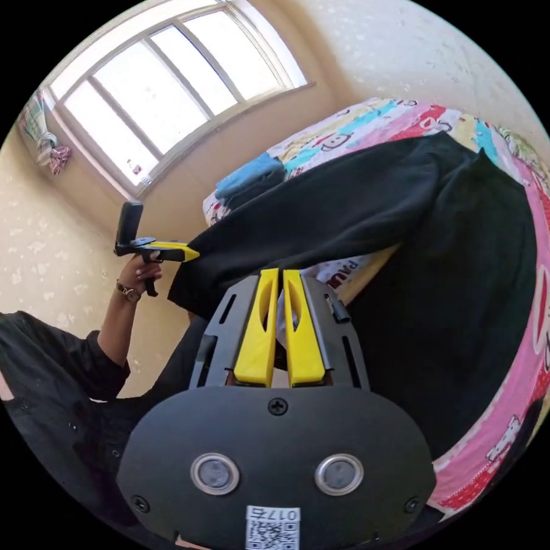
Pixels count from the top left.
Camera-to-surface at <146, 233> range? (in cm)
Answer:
I'd say 103.7 cm.
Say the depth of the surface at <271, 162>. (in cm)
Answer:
Maybe 52.0 cm.
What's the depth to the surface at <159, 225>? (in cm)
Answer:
About 104.6 cm from the camera.
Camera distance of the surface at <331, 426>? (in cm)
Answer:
The depth is 3.8 cm.
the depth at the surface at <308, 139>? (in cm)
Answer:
Somewhere near 64.9 cm.
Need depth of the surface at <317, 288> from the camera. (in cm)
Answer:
Maybe 9.9 cm.
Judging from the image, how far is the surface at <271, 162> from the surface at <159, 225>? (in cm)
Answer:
Estimated: 97.8 cm.
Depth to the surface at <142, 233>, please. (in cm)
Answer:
Around 102.2 cm.
